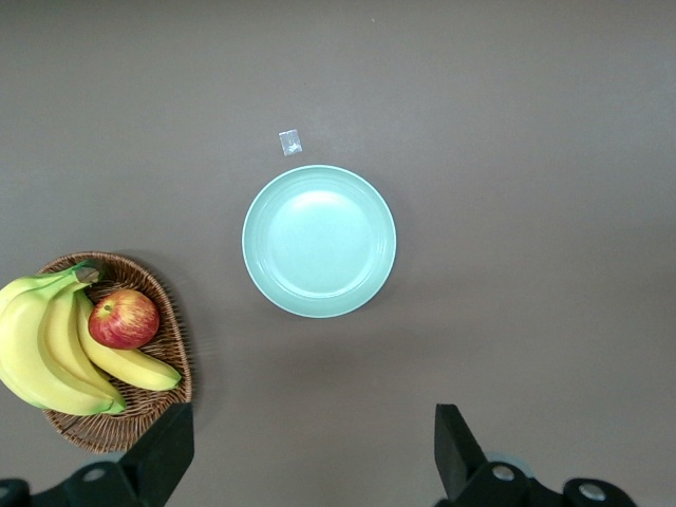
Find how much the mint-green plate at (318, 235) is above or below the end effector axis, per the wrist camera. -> From the hand camera's perspective, the mint-green plate is offset from the gripper centerline by 5.9cm up.
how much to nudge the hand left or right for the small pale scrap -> Seen from the wrist camera, the small pale scrap is offset from the fingertips by 5.8cm left.
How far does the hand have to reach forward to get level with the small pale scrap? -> In the pointing direction, the distance still to close between the jaws and the small pale scrap is 38.9cm.
